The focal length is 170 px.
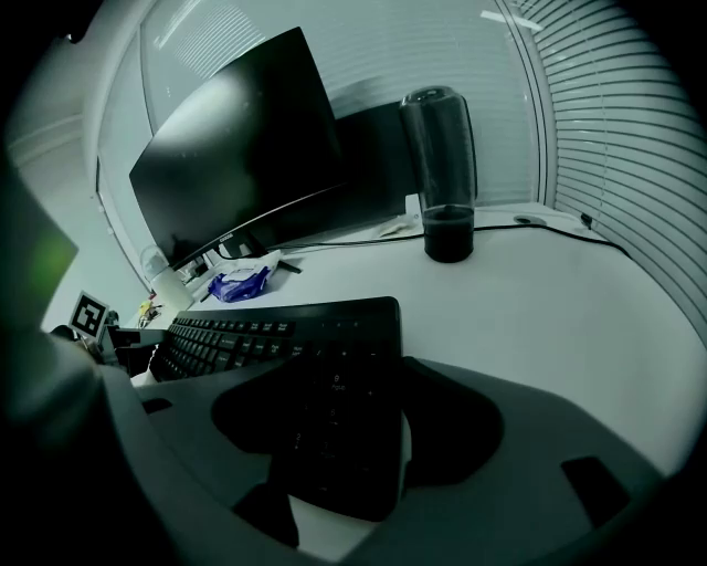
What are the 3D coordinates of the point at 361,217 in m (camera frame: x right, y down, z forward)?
(0.018, -0.151, 0.402)

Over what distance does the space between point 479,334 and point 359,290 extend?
146 mm

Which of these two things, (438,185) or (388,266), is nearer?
(438,185)

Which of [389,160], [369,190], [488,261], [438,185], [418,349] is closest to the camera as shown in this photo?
[418,349]

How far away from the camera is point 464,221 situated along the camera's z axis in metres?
0.17

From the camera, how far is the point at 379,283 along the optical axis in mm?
218

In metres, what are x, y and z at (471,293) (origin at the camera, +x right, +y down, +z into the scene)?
(0.126, 0.017, 0.158)

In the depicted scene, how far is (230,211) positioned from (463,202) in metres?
0.42

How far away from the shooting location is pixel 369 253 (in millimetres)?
289

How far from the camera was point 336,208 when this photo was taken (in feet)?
1.29

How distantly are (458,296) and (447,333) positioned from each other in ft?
0.16

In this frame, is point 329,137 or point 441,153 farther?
point 329,137

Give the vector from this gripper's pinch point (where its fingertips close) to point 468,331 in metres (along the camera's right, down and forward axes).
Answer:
(0.109, -0.005, 0.022)

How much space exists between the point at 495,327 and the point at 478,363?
4.0 cm

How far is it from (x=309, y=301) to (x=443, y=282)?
0.18 meters

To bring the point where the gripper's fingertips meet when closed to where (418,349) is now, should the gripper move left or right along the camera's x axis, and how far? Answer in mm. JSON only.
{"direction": "right", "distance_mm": 62}

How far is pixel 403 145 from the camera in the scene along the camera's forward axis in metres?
0.28

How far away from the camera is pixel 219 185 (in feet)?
0.88

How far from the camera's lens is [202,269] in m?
0.49

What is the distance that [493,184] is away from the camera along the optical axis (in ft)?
1.03

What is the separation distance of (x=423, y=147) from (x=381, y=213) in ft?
0.79

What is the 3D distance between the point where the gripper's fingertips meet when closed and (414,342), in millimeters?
69

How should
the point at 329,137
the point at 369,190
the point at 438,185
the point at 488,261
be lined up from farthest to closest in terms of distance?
the point at 369,190 > the point at 329,137 > the point at 488,261 > the point at 438,185

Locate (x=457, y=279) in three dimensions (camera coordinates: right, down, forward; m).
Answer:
(0.123, 0.002, 0.180)

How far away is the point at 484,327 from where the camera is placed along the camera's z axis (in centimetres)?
12.5
